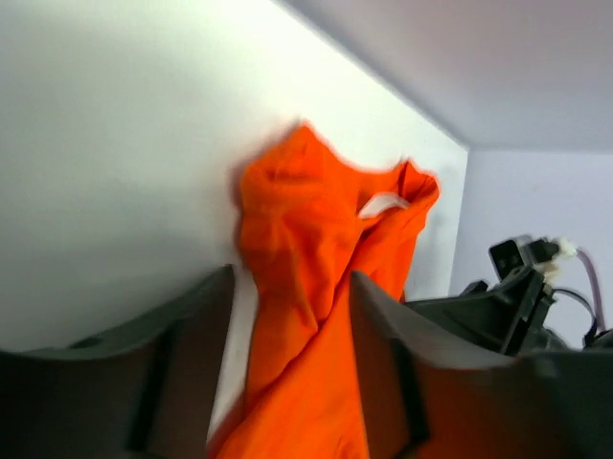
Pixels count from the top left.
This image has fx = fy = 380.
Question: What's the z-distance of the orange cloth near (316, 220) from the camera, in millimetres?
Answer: about 164 millimetres

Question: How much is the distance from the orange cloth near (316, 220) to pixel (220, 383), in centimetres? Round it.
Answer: about 8 centimetres

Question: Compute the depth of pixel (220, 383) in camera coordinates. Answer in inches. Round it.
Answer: about 6 inches

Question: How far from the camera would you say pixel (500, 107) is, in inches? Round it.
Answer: about 13 inches

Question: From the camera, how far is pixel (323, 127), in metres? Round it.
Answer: about 0.19 metres

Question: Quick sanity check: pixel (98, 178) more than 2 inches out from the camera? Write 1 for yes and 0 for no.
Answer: 1

